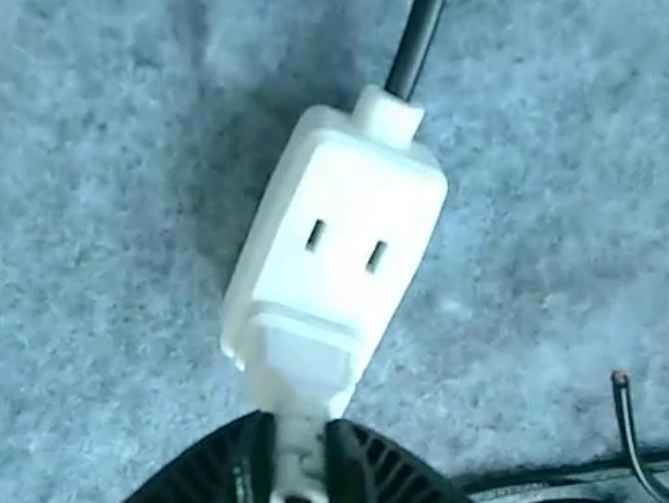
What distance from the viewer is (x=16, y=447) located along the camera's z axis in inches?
6.06

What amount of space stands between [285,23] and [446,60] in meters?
0.027

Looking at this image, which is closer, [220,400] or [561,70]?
[561,70]

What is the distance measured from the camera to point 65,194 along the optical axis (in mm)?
133

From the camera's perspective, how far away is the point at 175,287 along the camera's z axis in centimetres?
13.9

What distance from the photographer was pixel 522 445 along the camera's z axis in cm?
15.1

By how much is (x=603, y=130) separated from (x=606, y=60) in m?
0.012

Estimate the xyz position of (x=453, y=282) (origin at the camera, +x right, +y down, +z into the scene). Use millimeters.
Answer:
(23, 6, 137)

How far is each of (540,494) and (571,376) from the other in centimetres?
3.0

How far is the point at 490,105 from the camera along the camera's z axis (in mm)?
126

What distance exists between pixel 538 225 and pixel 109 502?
108 millimetres

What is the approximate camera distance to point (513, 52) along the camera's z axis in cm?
12.3

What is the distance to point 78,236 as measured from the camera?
136mm

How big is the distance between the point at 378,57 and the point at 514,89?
2.4cm

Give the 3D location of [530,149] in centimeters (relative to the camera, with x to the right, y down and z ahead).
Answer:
(3.4, -1.8, 12.8)

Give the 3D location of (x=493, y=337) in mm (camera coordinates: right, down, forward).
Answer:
(31, 17, 142)

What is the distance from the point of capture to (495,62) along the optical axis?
12.3cm

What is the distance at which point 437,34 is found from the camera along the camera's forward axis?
0.399ft

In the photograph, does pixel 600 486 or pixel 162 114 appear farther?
pixel 600 486

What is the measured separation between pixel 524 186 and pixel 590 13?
30mm
